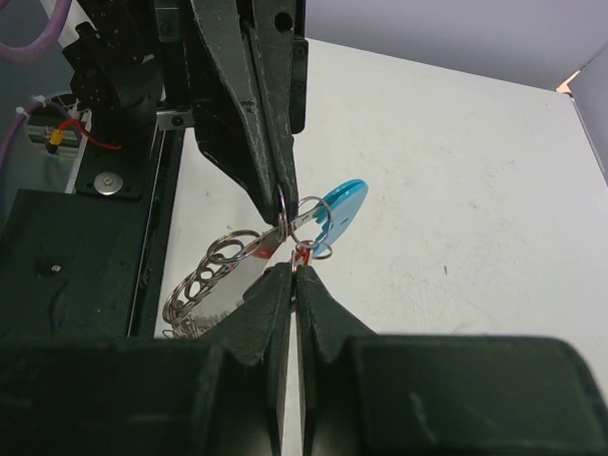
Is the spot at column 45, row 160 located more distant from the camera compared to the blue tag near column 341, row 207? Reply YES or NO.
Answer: YES
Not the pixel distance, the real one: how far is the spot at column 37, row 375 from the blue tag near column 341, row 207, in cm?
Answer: around 16.3cm
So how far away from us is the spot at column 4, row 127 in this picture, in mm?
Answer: around 444mm
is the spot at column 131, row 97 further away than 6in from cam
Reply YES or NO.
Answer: YES
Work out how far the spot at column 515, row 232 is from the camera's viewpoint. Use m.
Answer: around 0.571m
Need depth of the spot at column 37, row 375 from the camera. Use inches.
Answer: around 1.2in
